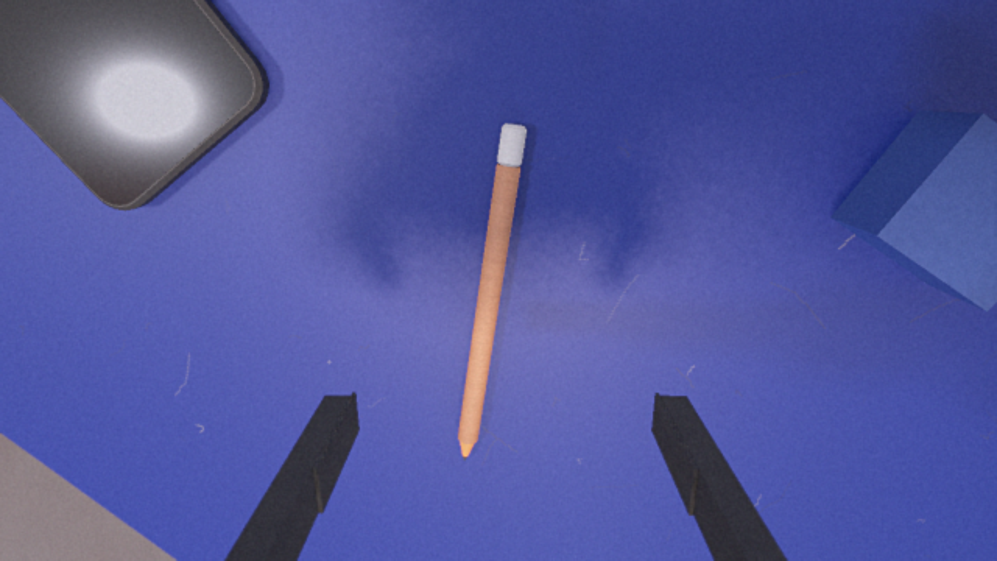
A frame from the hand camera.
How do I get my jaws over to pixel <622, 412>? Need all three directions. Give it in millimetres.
44 millimetres right; 42 millimetres down; 67 millimetres forward
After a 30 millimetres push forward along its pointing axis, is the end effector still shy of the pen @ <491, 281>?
Yes
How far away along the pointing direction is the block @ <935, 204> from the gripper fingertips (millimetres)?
Approximately 42 millimetres
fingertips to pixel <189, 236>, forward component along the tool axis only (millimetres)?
Approximately 66 millimetres
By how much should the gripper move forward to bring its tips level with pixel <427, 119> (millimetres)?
Approximately 65 millimetres
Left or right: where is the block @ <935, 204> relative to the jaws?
Right
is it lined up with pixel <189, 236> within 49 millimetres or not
No
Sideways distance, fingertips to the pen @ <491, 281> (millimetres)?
5 millimetres left
